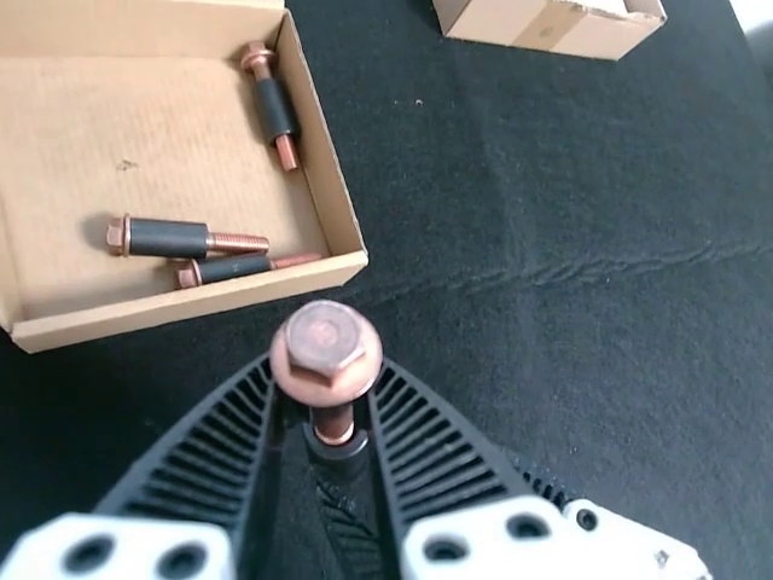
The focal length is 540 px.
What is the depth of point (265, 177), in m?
0.32
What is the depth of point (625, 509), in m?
0.30
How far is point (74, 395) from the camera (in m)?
0.24
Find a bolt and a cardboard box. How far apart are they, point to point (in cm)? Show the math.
Bolt: at (327, 348), depth ≈ 10.2 cm
Cardboard box: at (158, 134), depth ≈ 30.3 cm
Offset across the image ≈ 14.9 cm
Depth offset = 30.3 - 10.2 = 20.1 cm
Straight-line distance = √(offset across the image² + depth offset²) = √(14.9² + 20.1²) = 25.0 cm
